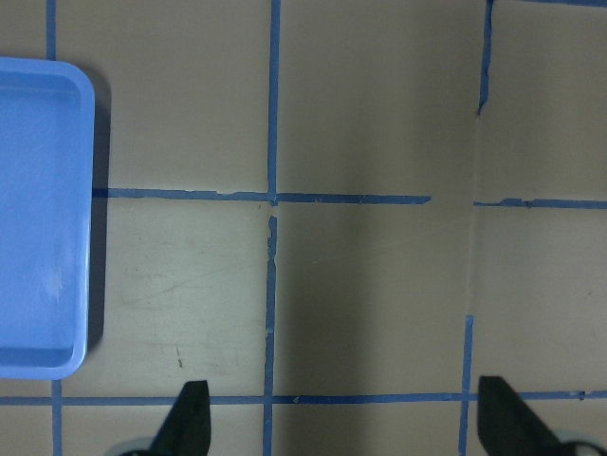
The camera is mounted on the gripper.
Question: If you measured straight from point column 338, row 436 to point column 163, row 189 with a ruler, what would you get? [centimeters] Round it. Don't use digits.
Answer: Thirty-six centimetres

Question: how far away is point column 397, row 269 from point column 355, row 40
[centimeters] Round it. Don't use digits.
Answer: Twenty-seven centimetres

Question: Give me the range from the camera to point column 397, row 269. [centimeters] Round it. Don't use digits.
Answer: Fifty-two centimetres

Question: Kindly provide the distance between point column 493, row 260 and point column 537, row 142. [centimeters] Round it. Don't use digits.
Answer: Fifteen centimetres

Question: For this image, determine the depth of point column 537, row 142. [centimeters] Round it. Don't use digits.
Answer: Fifty-two centimetres

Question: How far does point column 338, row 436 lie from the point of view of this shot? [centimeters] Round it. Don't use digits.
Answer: Fifty-three centimetres

